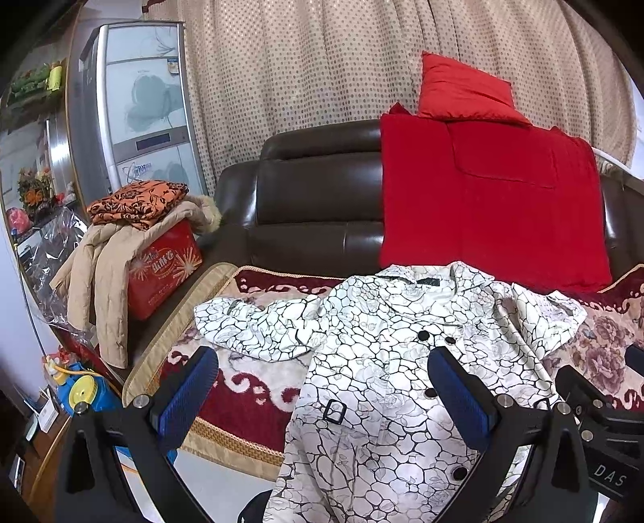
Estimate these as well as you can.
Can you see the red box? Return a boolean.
true

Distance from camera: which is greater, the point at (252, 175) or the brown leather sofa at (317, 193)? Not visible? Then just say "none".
the point at (252, 175)

